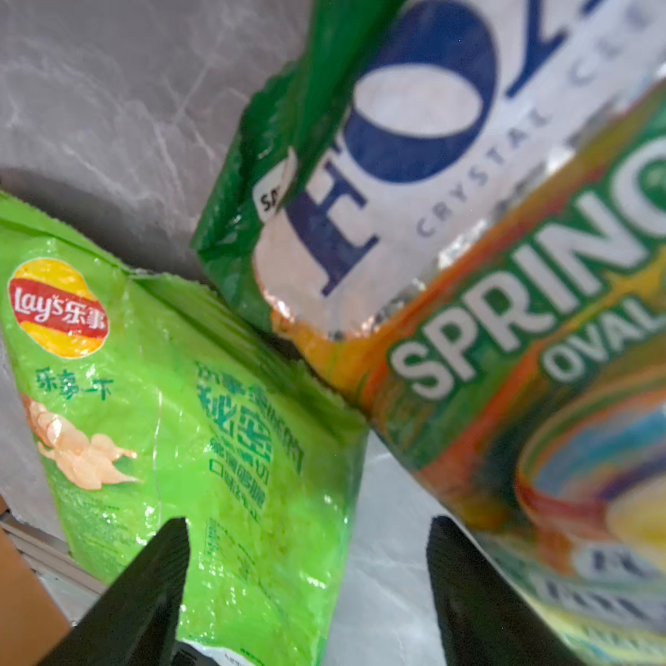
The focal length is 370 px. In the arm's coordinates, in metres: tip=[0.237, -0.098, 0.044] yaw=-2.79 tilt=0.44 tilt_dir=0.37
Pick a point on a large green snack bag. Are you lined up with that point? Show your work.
Large green snack bag: pixel (180, 422)
Spot straight below the gripper: (335, 479)
Error right in the picture: about -0.067 m
Error up in the picture: about -0.009 m (measured in the arm's xy plane; from this camera angle, the point appears above the landing spot)
Picture right, in the arm's axes = (cos(yaw), sin(yaw)) = (cos(-2.79), sin(-2.79)) = (-0.939, -0.344)
Picture up, in the arm's axes = (-sin(yaw), cos(yaw)) = (0.344, -0.939)
Move = error right * picture right + error up * picture up = -0.067 * (-0.939, -0.344) + (-0.009) * (0.344, -0.939) = (0.060, 0.031) m
New position = tip + move = (0.237, -0.098) + (0.060, 0.031) = (0.297, -0.067) m
Length of the move = sqrt(0.060^2 + 0.031^2) = 0.068 m
Lined up (within 0.02 m)? 0.068 >= 0.02, so no
